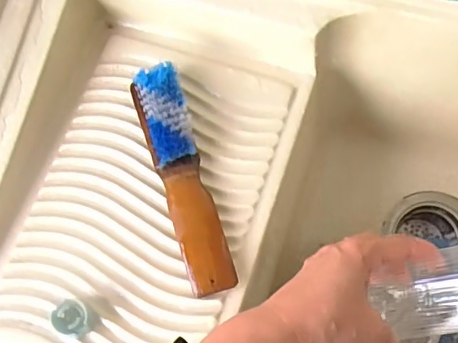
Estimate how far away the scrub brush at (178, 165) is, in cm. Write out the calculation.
Edge pixels: (149, 68), (218, 293)
Real span parallel to the image plane ≈ 20.2 cm
Apparent span = √((218 - 149)² + (293 - 68)²) = 235 px
Focal length ≈ 540 px
Depth = focal length · real span / apparent span = 540 · 20.2 / 235 = 46.4 cm
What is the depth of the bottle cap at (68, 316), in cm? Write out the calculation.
Edge pixels: (50, 317), (91, 317)
Real span parallel to the image plane ≈ 3.3 cm
Apparent span = 91 - 50 = 41 px
Depth = focal length · real span / apparent span = 540 · 3.3 / 41 = 43.5 cm
